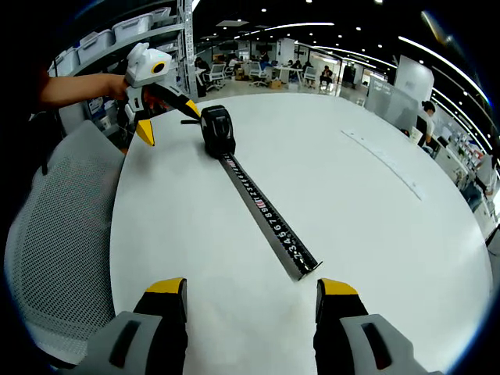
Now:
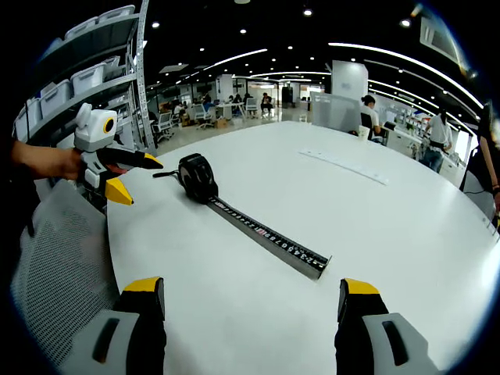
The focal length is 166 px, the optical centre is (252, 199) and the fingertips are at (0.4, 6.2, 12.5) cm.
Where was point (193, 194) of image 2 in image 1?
[208, 146]
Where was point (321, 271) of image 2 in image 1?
[304, 274]
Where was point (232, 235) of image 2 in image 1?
[232, 199]
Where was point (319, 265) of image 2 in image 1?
[305, 266]
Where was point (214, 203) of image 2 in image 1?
[226, 160]
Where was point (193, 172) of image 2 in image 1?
[210, 123]
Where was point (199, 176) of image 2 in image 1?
[216, 129]
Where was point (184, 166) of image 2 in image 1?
[204, 115]
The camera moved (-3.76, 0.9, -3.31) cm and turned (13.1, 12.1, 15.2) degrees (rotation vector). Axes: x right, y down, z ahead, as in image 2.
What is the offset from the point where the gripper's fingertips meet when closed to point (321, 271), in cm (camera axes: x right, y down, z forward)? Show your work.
Same point in image 1: (304, 274)
Lens distortion: too large to triangulate
Depth by eye ≈ 16.6 cm
Right of the camera ≈ 8.0 cm
Down from the camera ≈ 8.3 cm
From the fingertips = (right, down, depth) - fingertips = (8.0, 8.3, 16.6) - (0.4, 6.2, 12.5) = (7.6, 2.1, 4.1) cm
Between the fingers? no
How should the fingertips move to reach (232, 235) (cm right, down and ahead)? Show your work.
Same point in image 1: (232, 199)
Lens distortion: small
Corrected for the turn = (232, 199) rotated by (-13.1, -12.1, -15.2) degrees = (200, 249)
Disparity in x = 200 - 232 = -32 px
Pixels from centre = 200 - 252 = -52 px
Depth = (focal length * move right - pixels from centre * move ahead) / disparity = (166 * (-3.76) - (-52) * (-3.31)) / (-32) = (-624.16 - 172.12) / (-32) = -796.28 / (-32) = 24.9 cm
Right of the camera = (x - centre x) * depth / focal length = (232 - 252) * 24.9 / 166 = -3.0 cm
Down from the camera = (y - centre y) * depth / focal length = (235 - 199) * 24.9 / 166 = 5.4 cm
From the fingertips = (right, down, depth) - fingertips = (-3.0, 5.4, 24.9) - (0.4, 6.2, 12.5) = (-3.4, -0.8, 12.4) cm
Between the fingers? no
